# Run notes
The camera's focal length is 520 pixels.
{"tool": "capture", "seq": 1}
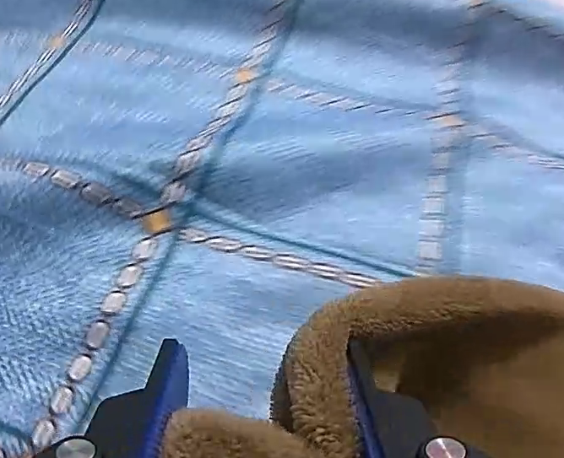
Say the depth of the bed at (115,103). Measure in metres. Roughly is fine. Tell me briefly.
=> Close to 0.27 metres.
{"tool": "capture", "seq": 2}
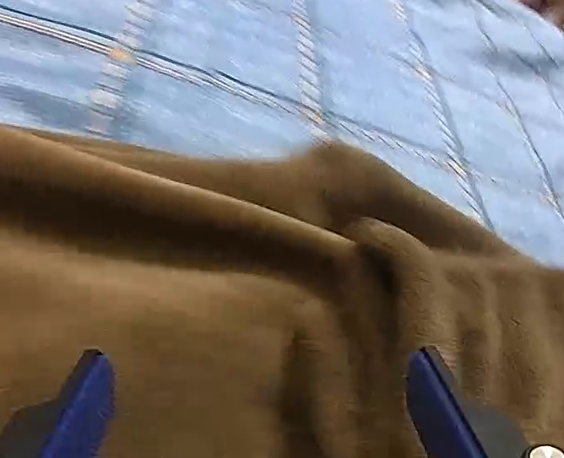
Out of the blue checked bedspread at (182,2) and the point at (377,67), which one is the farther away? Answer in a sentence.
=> The point at (377,67) is farther.
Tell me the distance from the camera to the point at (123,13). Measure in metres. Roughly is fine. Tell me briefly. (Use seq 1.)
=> Maybe 0.32 metres.
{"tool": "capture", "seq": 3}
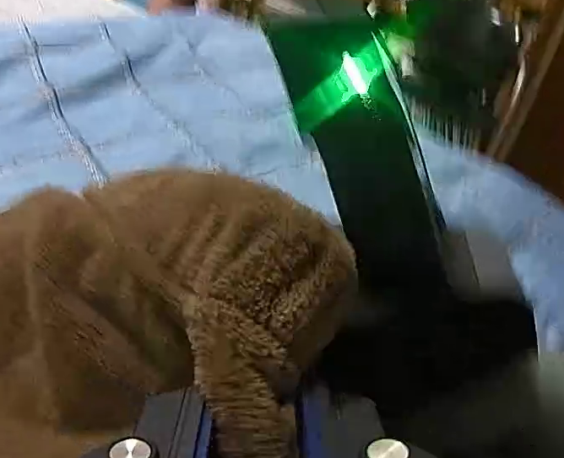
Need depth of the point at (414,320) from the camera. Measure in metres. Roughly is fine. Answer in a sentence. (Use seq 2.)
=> That's 0.19 metres.
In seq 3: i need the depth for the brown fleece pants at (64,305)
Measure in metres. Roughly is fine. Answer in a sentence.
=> It's roughly 0.14 metres from the lens.
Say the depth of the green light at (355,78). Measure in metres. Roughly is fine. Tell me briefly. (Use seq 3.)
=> Maybe 0.14 metres.
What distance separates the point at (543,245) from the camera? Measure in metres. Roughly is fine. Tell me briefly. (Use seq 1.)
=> 0.27 metres, roughly.
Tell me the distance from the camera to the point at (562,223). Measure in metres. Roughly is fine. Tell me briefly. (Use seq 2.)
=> About 0.43 metres.
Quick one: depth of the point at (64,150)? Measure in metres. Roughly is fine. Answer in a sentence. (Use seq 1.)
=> The point at (64,150) sits about 0.25 metres away.
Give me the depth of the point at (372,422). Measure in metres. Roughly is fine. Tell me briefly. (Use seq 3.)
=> Close to 0.09 metres.
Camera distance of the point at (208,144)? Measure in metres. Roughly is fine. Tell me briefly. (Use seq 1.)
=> Maybe 0.26 metres.
